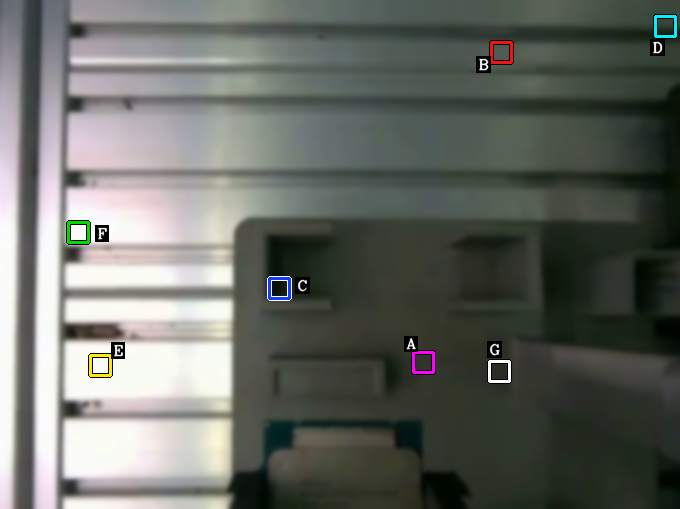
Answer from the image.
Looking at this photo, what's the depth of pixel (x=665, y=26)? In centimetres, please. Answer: 30.6 cm
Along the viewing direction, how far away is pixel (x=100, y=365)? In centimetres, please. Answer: 26.7 cm
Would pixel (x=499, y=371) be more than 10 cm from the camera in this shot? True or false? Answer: True
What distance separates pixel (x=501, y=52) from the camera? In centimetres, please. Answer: 29.9 cm
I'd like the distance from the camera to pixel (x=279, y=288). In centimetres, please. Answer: 26.2 cm
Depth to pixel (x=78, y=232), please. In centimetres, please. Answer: 27.3 cm
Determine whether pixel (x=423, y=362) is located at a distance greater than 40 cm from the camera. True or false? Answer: False
